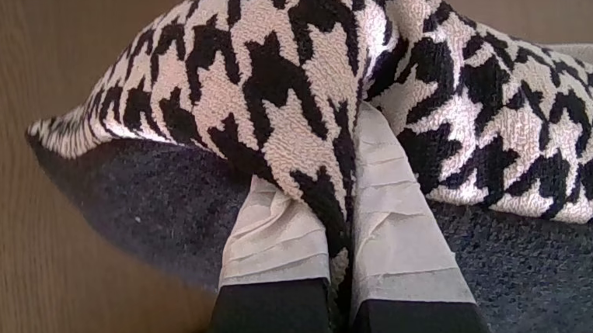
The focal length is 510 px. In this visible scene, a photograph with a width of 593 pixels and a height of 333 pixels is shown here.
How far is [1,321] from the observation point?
59.4 cm

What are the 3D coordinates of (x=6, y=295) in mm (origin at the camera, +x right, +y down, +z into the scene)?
(-345, 153, 596)

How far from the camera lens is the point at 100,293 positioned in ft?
2.16

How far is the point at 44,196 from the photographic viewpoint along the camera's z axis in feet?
2.01

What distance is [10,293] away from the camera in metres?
0.60

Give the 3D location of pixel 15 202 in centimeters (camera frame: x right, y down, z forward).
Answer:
(-33.7, 4.4, 59.5)

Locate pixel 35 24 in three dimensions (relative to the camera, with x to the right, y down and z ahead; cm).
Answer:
(-31.5, -17.1, 58.6)

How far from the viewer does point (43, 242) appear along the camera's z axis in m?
0.62

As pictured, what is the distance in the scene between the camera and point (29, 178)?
1.971ft

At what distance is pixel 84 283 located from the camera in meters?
0.65

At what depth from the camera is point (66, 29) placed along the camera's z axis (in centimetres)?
60.7

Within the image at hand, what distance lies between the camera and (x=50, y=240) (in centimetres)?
62.0
